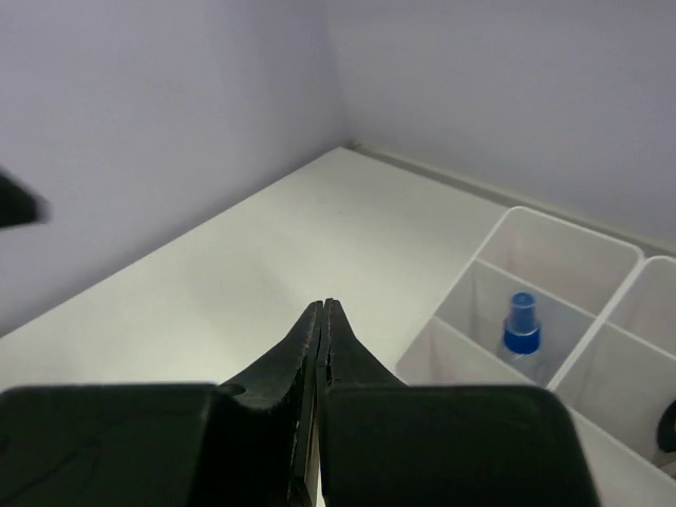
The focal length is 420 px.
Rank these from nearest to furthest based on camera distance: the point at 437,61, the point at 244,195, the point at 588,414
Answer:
the point at 588,414 < the point at 437,61 < the point at 244,195

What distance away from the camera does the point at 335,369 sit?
86 millimetres

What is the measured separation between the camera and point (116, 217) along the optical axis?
63.0 centimetres

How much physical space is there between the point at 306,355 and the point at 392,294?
37.6 cm

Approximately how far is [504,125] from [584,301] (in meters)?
0.305

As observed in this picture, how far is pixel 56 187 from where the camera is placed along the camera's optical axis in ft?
1.866

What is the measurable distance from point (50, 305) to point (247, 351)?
38.5 cm

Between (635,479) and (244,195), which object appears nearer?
(635,479)

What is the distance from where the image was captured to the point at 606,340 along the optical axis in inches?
9.86

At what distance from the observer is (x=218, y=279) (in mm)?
557

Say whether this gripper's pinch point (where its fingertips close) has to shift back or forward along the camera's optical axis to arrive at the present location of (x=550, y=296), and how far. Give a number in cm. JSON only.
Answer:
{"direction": "forward", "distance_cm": 12.3}

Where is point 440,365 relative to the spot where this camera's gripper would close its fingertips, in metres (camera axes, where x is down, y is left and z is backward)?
(0.068, -0.085, -0.182)

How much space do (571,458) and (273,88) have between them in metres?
0.735

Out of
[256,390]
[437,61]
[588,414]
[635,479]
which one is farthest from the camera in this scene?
[437,61]

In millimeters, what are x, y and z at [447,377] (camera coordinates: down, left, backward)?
(96, -85, -330)

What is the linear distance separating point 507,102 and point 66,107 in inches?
22.23

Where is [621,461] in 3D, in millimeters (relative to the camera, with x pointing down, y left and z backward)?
(108, -148, -217)

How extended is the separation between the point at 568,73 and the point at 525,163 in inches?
4.94

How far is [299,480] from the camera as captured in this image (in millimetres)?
65

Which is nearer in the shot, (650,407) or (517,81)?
(650,407)

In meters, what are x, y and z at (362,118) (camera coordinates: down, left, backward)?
(-0.253, -0.042, -0.766)

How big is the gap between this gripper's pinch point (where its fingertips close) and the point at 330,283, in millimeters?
351

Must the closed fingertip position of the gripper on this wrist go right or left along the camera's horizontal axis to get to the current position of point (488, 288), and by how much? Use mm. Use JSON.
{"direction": "right", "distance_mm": 119}

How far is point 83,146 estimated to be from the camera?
0.568 metres

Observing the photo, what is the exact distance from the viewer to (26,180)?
0.545 meters

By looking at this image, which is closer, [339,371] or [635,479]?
[339,371]

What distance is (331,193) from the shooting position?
0.667 metres
